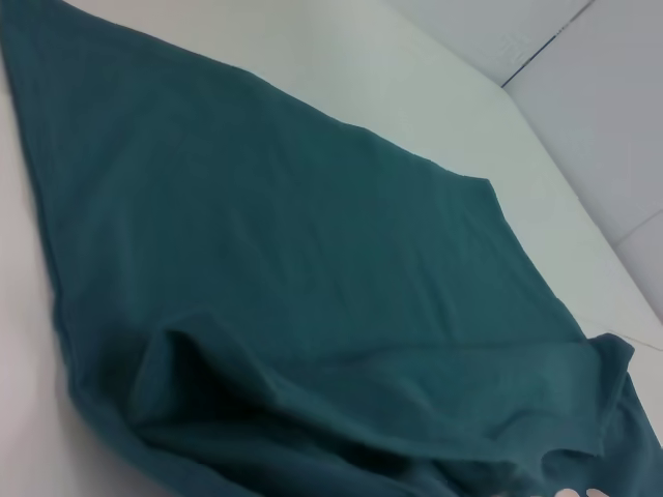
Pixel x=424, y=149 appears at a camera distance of 677 millimeters.
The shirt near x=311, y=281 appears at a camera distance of 382 millimeters.
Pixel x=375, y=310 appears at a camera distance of 409 millimeters.
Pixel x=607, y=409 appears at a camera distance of 530 millimeters.
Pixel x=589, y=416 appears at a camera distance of 510 millimeters.
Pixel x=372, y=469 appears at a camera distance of 307 millimeters.
